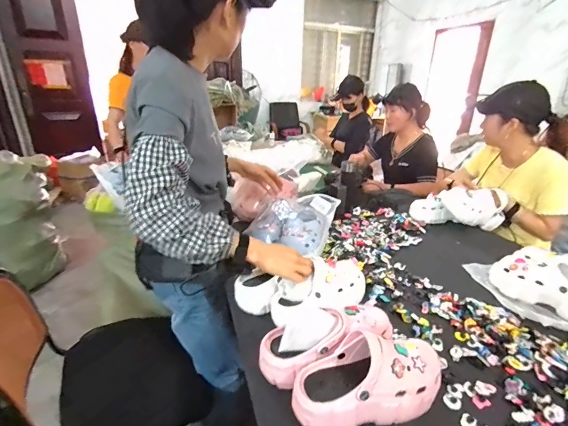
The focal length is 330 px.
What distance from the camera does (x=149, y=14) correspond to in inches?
28.16

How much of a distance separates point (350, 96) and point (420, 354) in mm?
2219

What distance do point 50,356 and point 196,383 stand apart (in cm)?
93.0

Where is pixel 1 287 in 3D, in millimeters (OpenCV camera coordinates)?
(-776, 207, 929)

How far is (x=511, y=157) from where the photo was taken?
117.2 centimetres

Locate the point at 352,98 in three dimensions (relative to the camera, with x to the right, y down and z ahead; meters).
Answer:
(0.512, -0.852, 2.436)

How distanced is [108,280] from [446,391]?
1489mm

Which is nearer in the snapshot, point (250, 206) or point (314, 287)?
point (314, 287)

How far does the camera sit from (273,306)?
71.0 centimetres

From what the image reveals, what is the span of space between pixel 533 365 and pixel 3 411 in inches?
41.99

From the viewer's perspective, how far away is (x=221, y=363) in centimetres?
96.6

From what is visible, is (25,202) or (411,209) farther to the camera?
(25,202)

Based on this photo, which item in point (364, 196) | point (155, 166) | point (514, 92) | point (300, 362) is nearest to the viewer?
point (300, 362)

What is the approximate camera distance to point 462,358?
2.013 feet

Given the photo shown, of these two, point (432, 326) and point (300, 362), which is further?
point (432, 326)

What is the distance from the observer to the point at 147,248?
82.2 cm

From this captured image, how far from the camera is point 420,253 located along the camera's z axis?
3.327 feet

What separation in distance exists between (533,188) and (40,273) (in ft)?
9.05

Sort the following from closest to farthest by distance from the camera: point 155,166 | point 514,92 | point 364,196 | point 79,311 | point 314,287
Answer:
point 155,166, point 314,287, point 514,92, point 364,196, point 79,311

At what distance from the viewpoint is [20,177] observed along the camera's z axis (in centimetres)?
209.2

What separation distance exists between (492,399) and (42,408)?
176.9 cm

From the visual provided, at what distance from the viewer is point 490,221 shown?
3.744 feet

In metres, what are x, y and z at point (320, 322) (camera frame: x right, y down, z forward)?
(0.067, 0.198, 0.581)
